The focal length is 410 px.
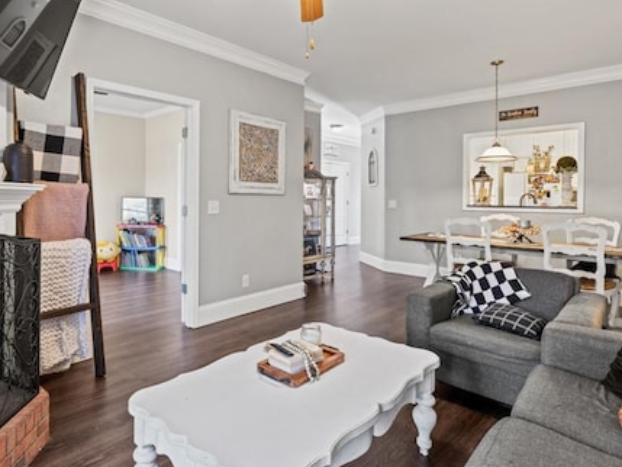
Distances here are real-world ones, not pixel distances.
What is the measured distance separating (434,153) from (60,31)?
5.10 meters

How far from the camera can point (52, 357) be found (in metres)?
2.52

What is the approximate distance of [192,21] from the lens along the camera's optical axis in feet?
10.2

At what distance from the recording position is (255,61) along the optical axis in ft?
13.0

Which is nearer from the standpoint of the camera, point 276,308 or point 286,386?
point 286,386

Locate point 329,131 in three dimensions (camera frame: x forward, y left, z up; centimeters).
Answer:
(890, -37, 224)

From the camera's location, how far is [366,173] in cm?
729

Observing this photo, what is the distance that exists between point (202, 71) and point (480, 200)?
13.4 ft

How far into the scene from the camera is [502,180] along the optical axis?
5.72m

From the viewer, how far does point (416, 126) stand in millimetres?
6213

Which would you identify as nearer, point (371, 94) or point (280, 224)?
point (280, 224)

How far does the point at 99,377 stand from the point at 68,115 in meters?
1.79

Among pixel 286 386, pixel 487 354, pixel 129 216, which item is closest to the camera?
pixel 286 386

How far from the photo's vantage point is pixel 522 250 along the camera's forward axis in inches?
158

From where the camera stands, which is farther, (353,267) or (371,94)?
(353,267)

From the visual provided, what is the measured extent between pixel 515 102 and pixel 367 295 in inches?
120

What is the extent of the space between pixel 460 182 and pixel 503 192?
1.78 ft

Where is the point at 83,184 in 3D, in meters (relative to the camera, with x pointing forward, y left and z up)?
(2.58, 1.53, 0.33)

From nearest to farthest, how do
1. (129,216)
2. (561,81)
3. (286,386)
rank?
(286,386), (561,81), (129,216)

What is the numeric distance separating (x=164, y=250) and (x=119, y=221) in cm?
88

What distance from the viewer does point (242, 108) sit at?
3.93 meters

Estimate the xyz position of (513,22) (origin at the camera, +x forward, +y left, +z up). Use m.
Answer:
(3.40, -1.60, 1.70)

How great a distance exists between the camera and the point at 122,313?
390cm
